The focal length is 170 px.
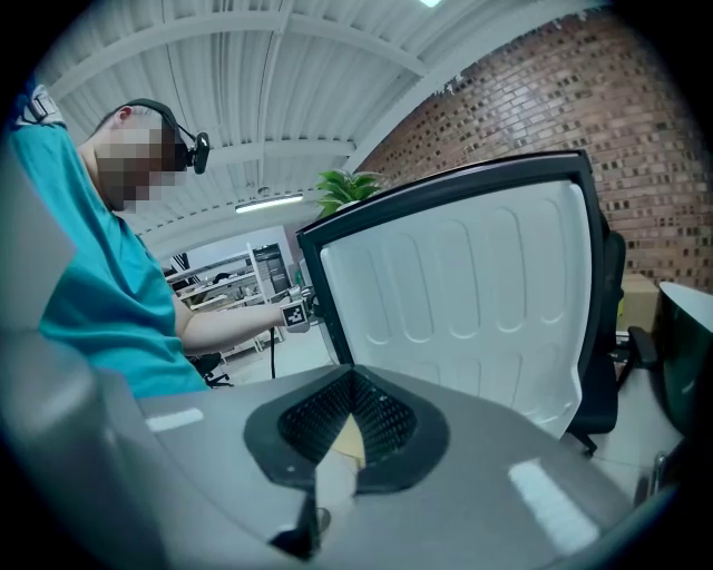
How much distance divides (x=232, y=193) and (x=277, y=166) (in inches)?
34.74

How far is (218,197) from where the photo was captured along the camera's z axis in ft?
6.775

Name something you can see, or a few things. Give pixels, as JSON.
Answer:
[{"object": "open fridge door", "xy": [469, 300]}]

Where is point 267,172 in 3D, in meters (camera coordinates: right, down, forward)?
(-1.322, -1.654, 2.074)

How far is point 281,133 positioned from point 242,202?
1617 mm

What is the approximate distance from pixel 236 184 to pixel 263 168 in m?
0.518

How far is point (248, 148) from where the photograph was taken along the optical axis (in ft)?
4.772

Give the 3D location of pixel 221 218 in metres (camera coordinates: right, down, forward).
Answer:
(-2.478, -1.176, 2.484)

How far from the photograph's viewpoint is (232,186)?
200.6 cm

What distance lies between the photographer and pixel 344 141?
208.6cm

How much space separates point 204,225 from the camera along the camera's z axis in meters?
2.456

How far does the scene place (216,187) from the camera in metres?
1.834

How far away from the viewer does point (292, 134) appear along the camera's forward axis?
5.177 ft

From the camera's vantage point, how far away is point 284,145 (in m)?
1.673

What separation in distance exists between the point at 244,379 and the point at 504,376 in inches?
127.92
